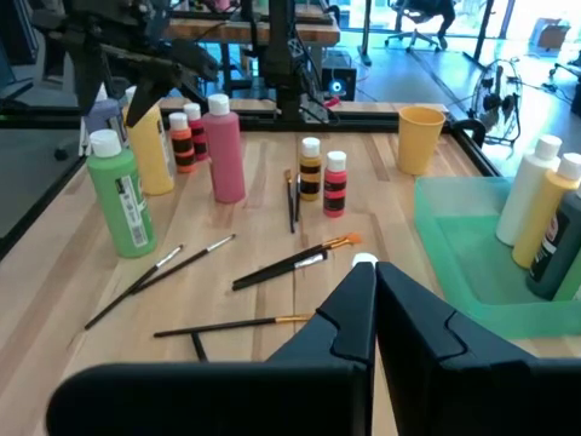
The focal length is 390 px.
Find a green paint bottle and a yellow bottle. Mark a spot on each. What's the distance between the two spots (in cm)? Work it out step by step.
Green paint bottle: at (113, 170), depth ≈ 43.0 cm
Yellow bottle: at (559, 181), depth ≈ 46.1 cm
Offset across the image ≈ 51.2 cm
Depth offset = 46.1 - 43.0 = 3.1 cm
Straight-line distance = √(offset across the image² + depth offset²) = √(51.2² + 3.1²) = 51.3 cm
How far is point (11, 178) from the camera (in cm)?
207.4
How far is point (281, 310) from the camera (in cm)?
45.1
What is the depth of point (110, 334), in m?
0.409
